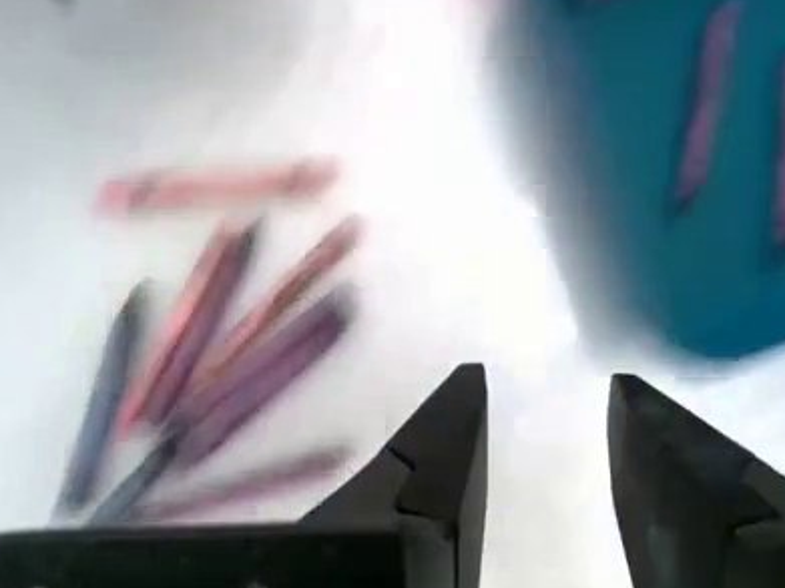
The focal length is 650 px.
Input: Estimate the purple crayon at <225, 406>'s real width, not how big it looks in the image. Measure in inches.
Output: Roughly 0.8 inches
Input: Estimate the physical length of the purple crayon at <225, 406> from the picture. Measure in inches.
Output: Roughly 3.7 inches
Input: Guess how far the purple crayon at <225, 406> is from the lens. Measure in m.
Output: Roughly 0.275 meters
